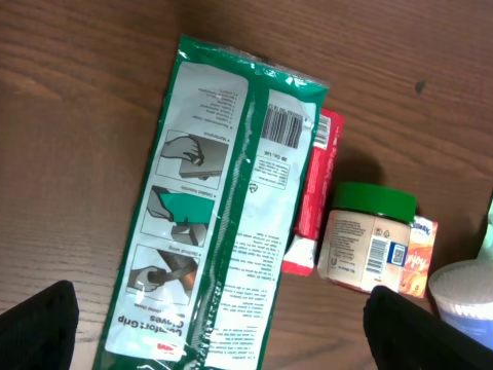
Which way, right or left in the camera view, would the barcode near (282, 121) need to slide to close the horizontal gap with the packet near (198, 279)?
left
In a mirror-image copy of this photo, is the barcode near (282, 121) to the right or left of the packet near (198, 279)?
left
Rejecting the object shown higher in the frame, which of the barcode near (282, 121) or the packet near (198, 279) would be chosen?
the packet
